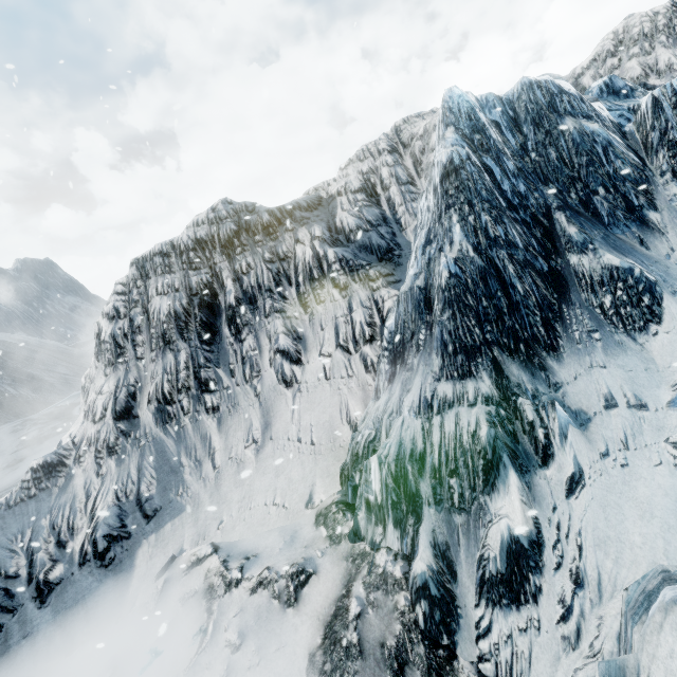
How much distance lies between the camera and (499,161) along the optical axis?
5562mm

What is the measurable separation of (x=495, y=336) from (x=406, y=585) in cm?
280

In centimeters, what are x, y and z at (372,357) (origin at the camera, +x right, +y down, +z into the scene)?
(64, 34, 630)

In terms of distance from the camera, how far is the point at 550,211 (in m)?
4.98

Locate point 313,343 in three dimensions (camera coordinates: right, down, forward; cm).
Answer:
(-51, 10, 692)

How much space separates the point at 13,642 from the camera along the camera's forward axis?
14.2 ft

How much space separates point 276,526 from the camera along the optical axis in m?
4.76

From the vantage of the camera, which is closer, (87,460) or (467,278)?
(467,278)

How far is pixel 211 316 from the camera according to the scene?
7480mm

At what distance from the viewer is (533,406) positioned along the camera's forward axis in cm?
354

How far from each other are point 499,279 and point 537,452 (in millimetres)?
2219

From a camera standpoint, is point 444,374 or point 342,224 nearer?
point 444,374

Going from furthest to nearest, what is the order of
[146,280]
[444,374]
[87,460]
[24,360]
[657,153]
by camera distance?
[24,360], [146,280], [87,460], [657,153], [444,374]

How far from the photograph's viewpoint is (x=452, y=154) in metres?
5.46

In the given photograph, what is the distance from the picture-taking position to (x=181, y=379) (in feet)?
22.2

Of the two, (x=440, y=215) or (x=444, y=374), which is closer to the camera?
(x=444, y=374)

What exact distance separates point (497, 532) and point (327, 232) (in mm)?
6977

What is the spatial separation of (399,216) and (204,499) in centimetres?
743

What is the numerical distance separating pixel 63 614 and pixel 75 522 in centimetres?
130

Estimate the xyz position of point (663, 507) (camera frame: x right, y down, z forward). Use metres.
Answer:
(2.39, 1.24, 2.49)

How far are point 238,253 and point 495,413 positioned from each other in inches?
260

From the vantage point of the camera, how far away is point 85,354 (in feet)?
108

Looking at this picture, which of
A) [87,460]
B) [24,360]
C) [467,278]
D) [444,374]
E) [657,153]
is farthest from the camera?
[24,360]
